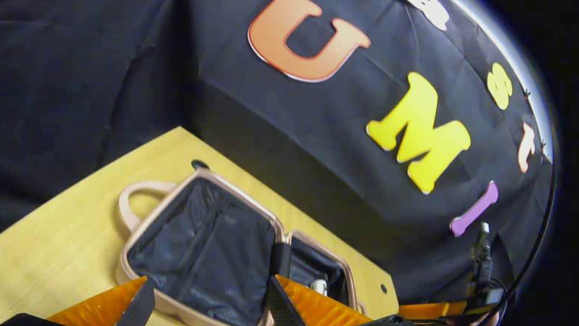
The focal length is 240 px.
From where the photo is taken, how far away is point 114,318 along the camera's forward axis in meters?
0.058

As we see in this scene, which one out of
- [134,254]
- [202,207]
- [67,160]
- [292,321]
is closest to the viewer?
[292,321]

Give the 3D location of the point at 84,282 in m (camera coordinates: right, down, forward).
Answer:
(-0.197, 0.138, 0.135)

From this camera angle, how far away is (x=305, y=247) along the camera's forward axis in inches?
17.16

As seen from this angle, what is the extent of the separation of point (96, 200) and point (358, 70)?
23.88 inches

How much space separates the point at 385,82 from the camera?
1.736 feet

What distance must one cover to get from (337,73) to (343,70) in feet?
0.060

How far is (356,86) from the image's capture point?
532 mm

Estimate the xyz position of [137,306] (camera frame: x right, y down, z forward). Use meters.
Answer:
(-0.071, 0.084, 0.077)

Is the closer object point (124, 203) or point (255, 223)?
point (124, 203)

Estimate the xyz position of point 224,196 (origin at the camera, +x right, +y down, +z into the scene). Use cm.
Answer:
(-11.4, 6.7, 39.1)

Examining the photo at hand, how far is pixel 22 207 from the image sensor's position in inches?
13.13

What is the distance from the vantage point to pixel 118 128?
0.518 metres

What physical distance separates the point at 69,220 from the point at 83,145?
451mm

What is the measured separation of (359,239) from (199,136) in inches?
24.28

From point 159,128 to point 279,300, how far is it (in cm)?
59.9

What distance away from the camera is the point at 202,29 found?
1.484ft

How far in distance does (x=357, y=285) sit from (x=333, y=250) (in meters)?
0.144

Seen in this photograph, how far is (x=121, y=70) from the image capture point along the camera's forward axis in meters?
0.442

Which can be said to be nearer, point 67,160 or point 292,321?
point 292,321

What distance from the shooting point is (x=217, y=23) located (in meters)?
0.451

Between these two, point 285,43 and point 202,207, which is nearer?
point 202,207

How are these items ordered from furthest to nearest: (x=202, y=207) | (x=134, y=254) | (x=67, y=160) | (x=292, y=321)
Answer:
(x=67, y=160) > (x=202, y=207) > (x=134, y=254) > (x=292, y=321)
